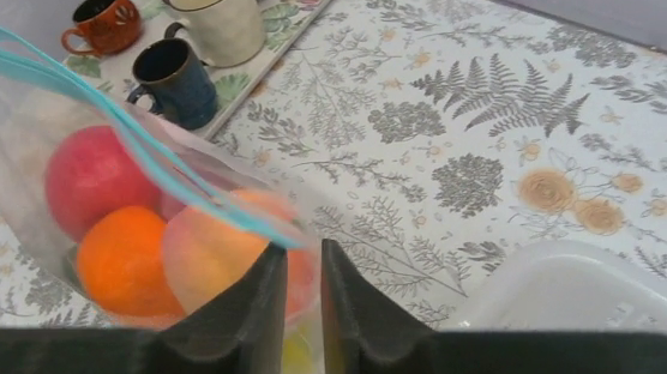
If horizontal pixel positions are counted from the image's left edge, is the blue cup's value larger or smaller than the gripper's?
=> Smaller
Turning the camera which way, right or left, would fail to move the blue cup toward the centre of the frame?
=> Right
